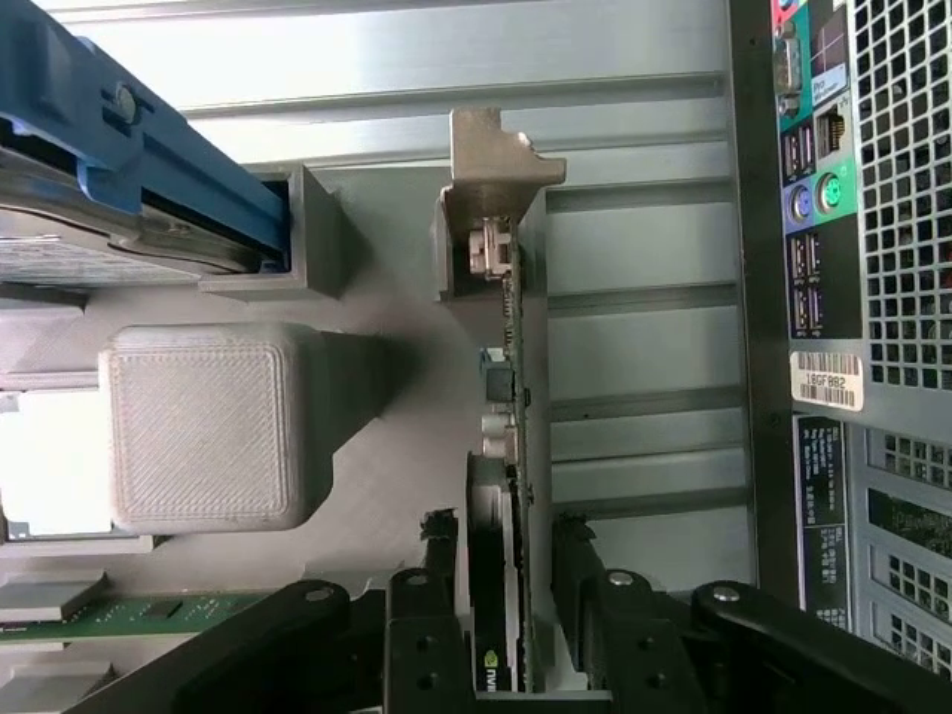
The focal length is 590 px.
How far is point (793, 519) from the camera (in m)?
0.212
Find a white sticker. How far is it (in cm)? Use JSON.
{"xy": [824, 378], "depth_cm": 18.9}
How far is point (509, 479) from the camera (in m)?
0.150
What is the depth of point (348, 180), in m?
0.215
